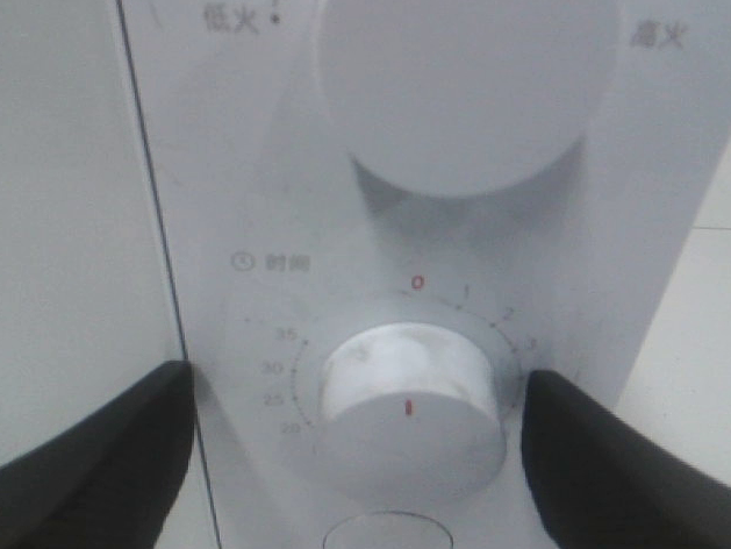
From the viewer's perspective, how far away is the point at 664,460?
0.287ft

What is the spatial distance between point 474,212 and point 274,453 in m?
0.07

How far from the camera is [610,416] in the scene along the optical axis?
10.0cm

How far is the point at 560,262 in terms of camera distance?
105 mm

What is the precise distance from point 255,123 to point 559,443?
0.08 meters

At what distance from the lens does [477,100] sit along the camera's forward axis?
0.07 meters

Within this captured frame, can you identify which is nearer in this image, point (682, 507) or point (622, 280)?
point (682, 507)

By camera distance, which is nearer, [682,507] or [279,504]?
[682,507]

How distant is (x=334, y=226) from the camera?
10.0 centimetres

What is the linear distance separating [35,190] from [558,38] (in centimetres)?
8.4

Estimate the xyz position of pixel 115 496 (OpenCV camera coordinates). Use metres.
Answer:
(-0.034, 0.030, 0.081)

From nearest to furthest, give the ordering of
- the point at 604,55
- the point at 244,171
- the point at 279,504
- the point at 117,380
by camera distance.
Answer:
the point at 604,55
the point at 244,171
the point at 117,380
the point at 279,504

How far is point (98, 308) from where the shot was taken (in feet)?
0.37

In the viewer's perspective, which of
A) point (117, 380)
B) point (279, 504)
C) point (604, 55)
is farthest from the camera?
point (279, 504)

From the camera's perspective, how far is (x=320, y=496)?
144 millimetres

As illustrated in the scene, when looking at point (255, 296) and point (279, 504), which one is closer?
point (255, 296)

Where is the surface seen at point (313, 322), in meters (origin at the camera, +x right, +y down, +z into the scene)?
(-0.010, 0.009, 0.113)

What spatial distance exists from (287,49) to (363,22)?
0.76 inches

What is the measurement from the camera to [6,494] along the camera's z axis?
0.222 feet

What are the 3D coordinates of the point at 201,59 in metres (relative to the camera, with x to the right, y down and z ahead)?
(-0.024, -0.031, 0.084)

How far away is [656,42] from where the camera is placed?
8.3cm

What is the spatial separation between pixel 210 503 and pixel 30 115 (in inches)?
3.90

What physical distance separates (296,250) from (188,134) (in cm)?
2.7
